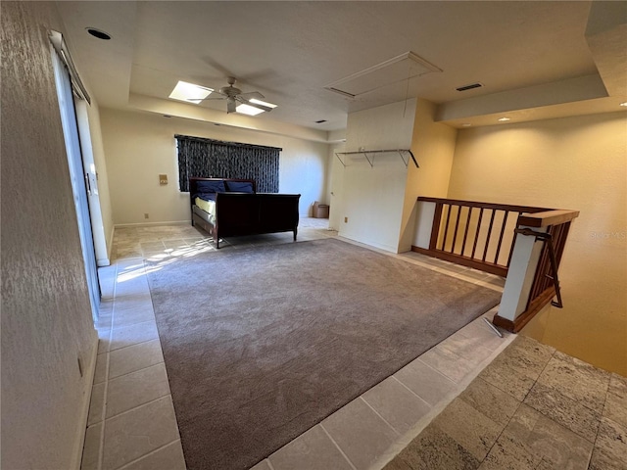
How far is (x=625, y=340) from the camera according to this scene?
309 centimetres

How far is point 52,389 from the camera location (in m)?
0.86

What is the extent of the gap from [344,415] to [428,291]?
1904mm

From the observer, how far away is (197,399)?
4.40 ft

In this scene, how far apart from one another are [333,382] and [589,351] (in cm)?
399

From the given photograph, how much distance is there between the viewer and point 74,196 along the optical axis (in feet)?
5.87

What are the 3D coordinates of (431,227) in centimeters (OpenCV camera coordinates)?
(194, -12, 418)

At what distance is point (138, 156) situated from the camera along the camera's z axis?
5043 mm

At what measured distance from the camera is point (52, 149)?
1.22 metres

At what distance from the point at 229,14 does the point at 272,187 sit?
15.6 feet

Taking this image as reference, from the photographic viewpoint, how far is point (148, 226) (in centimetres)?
532

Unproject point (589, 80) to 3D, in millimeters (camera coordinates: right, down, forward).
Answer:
(3005, -1681, 2770)

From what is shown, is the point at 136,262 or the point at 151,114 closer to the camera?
the point at 136,262

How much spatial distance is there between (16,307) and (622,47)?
342 centimetres

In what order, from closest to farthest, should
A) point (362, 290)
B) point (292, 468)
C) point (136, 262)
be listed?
point (292, 468) < point (362, 290) < point (136, 262)

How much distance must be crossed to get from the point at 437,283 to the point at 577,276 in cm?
215

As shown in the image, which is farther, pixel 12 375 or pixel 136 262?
pixel 136 262

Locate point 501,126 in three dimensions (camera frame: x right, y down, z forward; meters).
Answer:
(2.98, -1.72, 4.04)

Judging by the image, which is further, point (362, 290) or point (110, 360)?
point (362, 290)

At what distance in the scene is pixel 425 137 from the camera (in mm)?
4070

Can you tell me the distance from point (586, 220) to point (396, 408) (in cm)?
389

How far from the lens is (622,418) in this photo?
4.55ft

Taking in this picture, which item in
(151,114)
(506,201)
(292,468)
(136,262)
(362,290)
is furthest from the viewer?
(151,114)
